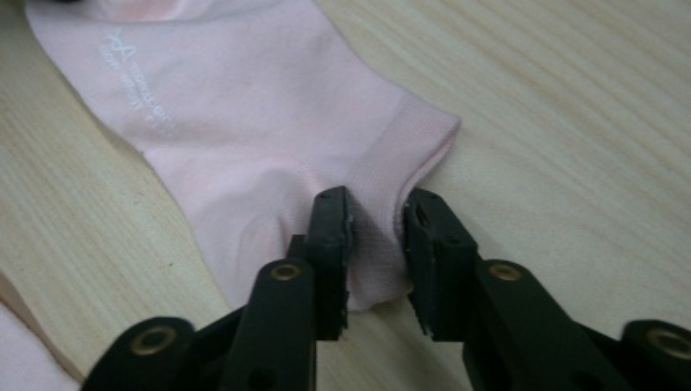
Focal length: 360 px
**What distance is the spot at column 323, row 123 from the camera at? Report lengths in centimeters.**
10.1 cm.

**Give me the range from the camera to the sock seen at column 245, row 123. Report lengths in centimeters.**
9.8 cm.

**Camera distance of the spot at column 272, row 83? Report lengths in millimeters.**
100 mm.

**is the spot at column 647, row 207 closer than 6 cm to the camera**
No.

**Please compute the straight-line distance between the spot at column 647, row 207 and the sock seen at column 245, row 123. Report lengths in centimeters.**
12.6 cm.

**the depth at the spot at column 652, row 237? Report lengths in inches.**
4.3 in.

